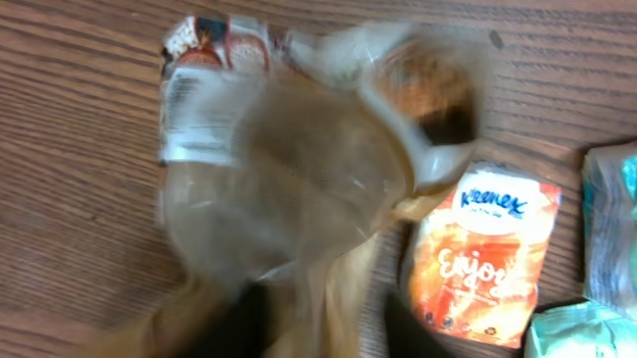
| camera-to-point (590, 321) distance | 15.1 cm |
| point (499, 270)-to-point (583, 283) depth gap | 2.7 cm |
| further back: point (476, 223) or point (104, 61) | point (104, 61) |
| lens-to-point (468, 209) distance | 13.3 cm |
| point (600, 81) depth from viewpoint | 14.7 cm |
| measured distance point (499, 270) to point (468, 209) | 3.0 cm |
